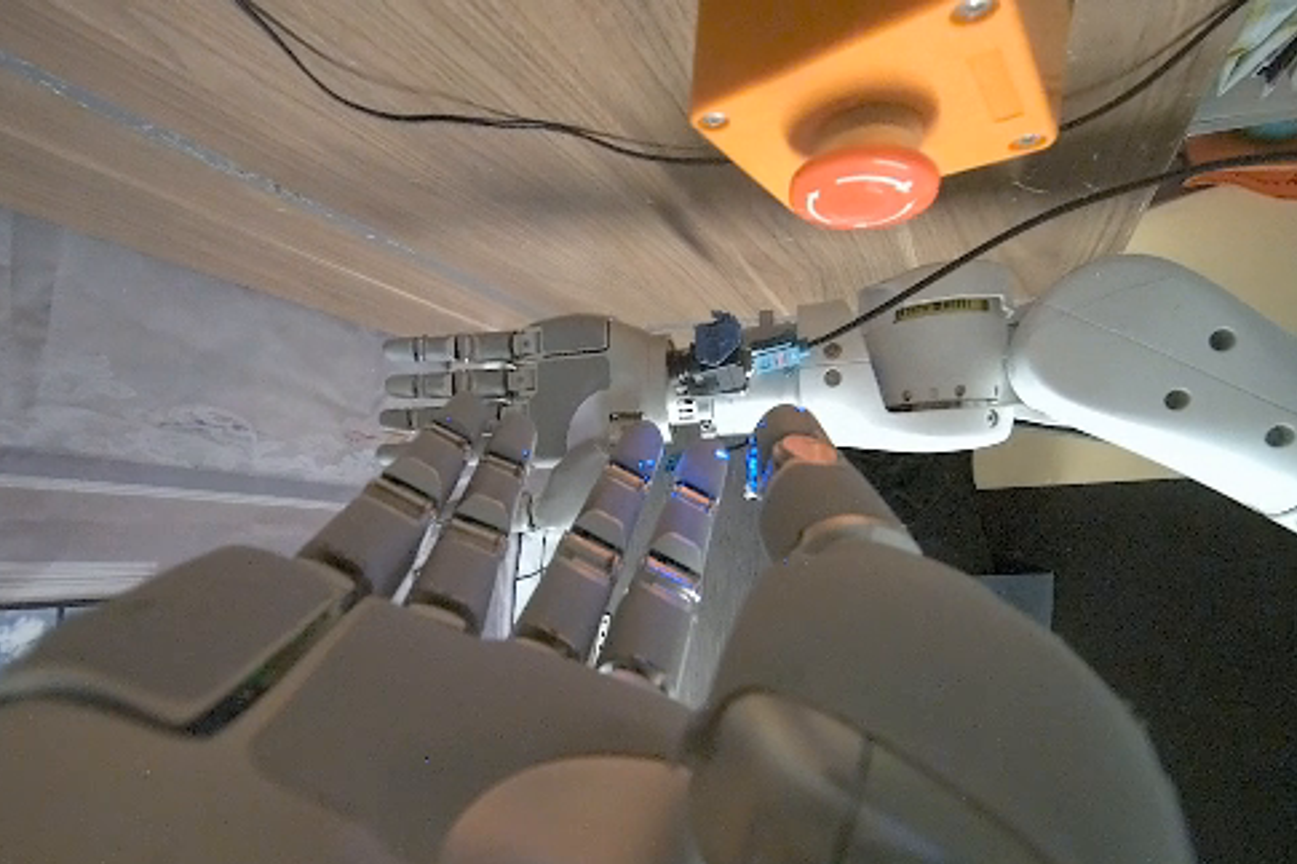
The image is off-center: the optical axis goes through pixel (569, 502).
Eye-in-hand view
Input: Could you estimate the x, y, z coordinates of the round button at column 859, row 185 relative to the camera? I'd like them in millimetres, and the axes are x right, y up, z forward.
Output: (81, 82, 166)
